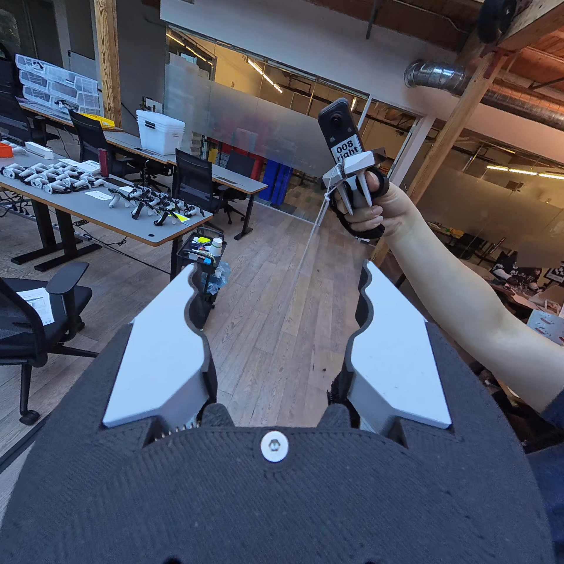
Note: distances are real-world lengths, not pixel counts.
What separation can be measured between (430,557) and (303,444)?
0.025 m

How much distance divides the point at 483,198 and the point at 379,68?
9.557 feet

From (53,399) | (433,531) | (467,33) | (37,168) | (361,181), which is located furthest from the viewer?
(467,33)

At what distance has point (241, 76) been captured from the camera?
4310mm

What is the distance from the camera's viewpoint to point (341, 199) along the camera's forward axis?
30.1 cm

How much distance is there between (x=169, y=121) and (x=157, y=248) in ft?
5.988

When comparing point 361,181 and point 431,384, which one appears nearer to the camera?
point 431,384

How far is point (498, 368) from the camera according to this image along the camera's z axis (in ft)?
1.276

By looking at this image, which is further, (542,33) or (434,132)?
(434,132)

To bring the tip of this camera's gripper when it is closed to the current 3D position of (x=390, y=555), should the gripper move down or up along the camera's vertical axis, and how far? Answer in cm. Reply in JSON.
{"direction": "down", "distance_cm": 5.8}

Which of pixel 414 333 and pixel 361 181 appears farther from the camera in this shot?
pixel 361 181

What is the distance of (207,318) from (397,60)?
15.601 feet

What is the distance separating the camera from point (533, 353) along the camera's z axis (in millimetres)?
363

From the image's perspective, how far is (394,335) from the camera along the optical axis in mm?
82

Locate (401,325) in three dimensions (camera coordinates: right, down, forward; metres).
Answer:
(0.043, 0.016, 0.085)

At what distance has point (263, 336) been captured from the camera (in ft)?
6.913

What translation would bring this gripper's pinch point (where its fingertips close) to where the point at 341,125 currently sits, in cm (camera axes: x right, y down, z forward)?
(8.4, -20.5, 17.9)

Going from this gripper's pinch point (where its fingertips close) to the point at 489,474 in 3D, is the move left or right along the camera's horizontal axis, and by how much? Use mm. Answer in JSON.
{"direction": "right", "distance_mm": 44}

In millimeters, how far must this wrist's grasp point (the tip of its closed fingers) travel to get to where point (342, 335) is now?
2439

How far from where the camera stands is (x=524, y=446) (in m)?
1.434

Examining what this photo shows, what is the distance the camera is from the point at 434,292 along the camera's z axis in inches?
15.21

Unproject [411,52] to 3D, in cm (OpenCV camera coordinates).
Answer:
(196.4, -348.9, 359.2)

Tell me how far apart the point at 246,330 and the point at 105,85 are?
432.5 cm

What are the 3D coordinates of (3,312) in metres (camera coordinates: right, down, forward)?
(-1.075, 0.119, 0.912)

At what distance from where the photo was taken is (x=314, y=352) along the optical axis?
2129 millimetres

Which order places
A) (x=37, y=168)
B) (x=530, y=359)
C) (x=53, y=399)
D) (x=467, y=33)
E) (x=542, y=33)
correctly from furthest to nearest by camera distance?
1. (x=467, y=33)
2. (x=542, y=33)
3. (x=37, y=168)
4. (x=53, y=399)
5. (x=530, y=359)

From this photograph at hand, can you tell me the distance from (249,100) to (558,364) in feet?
17.809
